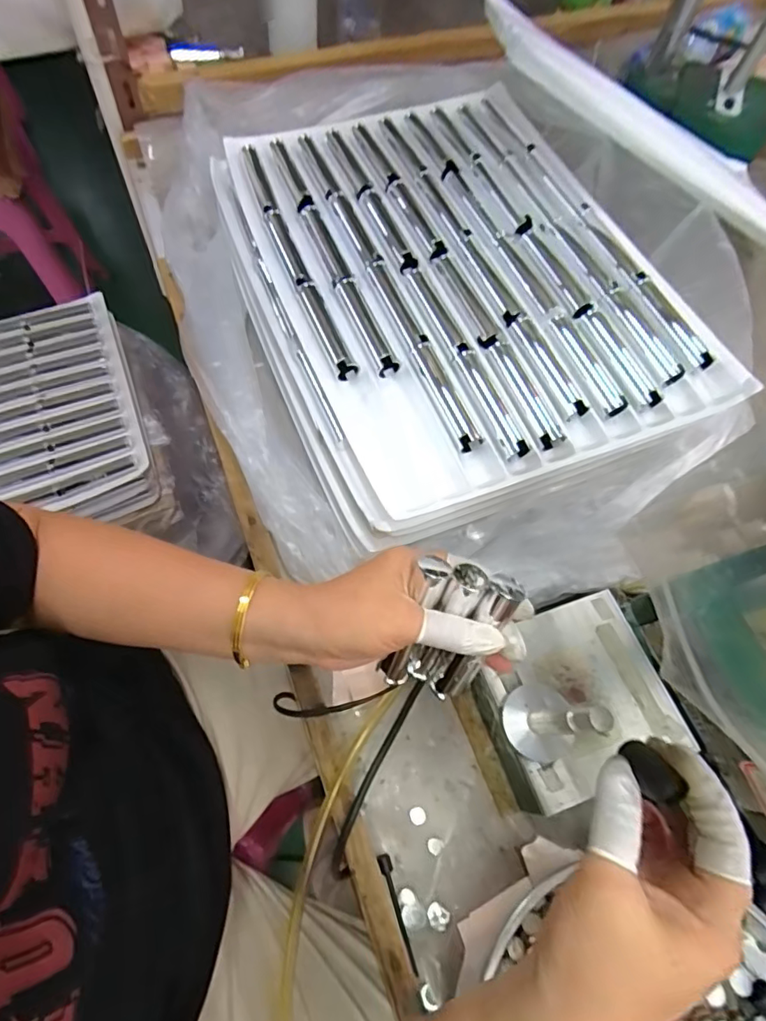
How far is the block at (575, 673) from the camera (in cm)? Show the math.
Edge pixels: (524, 625), (594, 784)
Real size ≈ 11.8 cm
Size in the image = √((594 − 524)² + (784 − 625)²) = 174 px
Focal length ≈ 510 px
Depth = focal length × real size ÷ size in the image = 510 × 11.8 ÷ 174 = 34.6 cm
